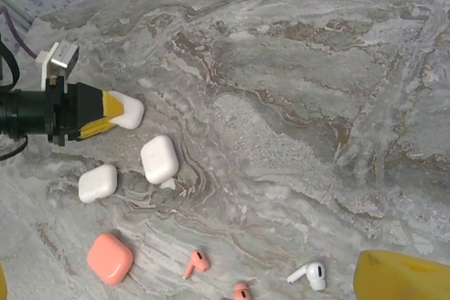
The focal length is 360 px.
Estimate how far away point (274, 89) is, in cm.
41.4
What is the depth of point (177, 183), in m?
0.425
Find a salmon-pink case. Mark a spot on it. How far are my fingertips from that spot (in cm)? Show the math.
Where the fingertips would meet: at (179, 271), depth ≈ 9.3 cm
Salmon-pink case: at (109, 258), depth ≈ 40.1 cm
Forward = object depth - fingertip depth = 40.1 - 9.3 = 30.8 cm
Right of the fingertips ≈ -7.6 cm
Down from the fingertips ≈ 10.3 cm
Distance = √(forward² + right² + down²) = √(30.8² + (-7.6)² + 10.3²) = 33.4 cm
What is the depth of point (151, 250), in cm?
40.1
